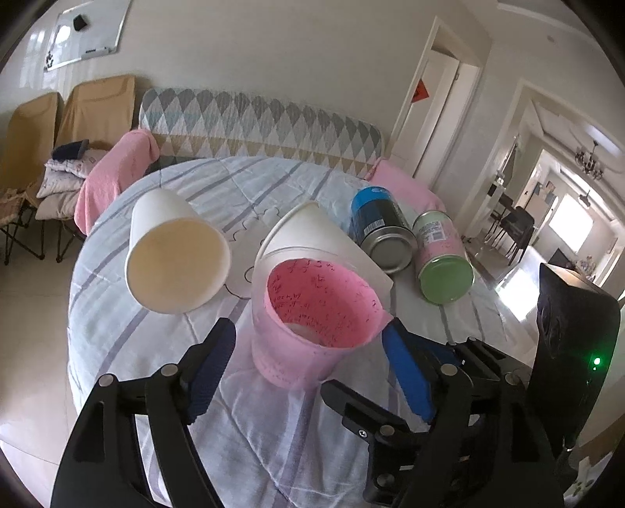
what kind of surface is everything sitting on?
it's all on a round table covered with a pale striped cloth.
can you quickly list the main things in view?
two white cups, a pink cup, two cans, chairs, pillows
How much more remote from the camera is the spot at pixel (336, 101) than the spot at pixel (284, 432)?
My estimate is 1280 millimetres.
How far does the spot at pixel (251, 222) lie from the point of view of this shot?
Close to 261 millimetres.
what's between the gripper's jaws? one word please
cup
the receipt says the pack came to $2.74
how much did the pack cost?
it cost $2.74
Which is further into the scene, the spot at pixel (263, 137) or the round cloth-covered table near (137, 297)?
It would be the spot at pixel (263, 137).
